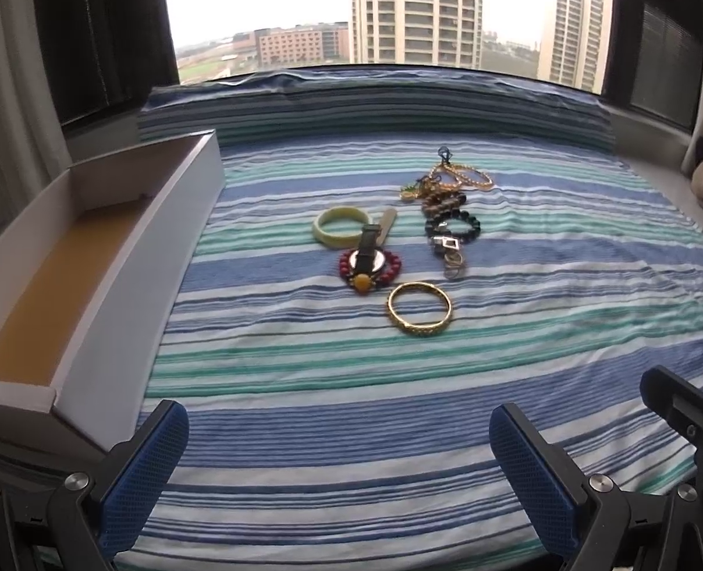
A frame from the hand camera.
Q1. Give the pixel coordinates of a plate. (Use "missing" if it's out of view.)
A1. missing

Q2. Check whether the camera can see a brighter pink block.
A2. no

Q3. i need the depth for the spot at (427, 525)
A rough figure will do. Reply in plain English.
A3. The spot at (427, 525) has a depth from the camera of 203 mm.

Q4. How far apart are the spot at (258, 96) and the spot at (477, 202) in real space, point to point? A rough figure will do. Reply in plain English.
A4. The estimated distance from the spot at (477, 202) to the spot at (258, 96) is 501 mm.

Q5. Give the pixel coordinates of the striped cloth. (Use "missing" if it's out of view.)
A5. (398, 384)

